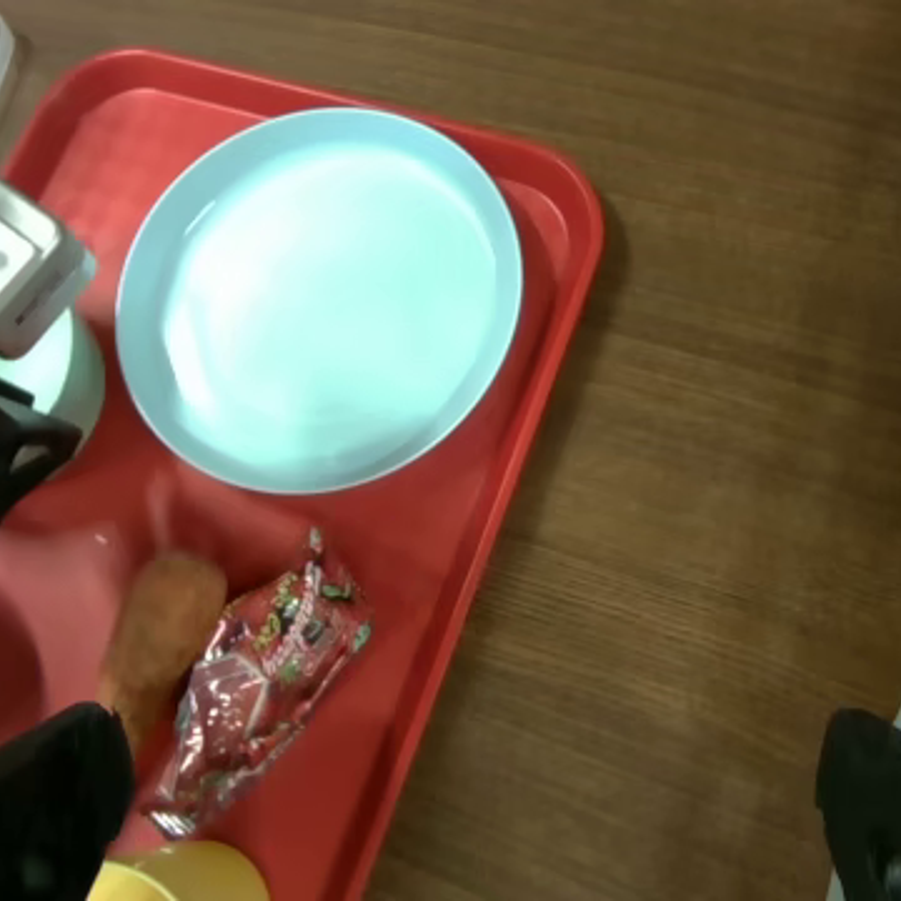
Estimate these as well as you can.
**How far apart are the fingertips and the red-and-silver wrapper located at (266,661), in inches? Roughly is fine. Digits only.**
10

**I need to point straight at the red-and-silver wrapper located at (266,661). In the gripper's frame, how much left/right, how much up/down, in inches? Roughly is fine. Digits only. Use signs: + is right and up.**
(-3, -6)

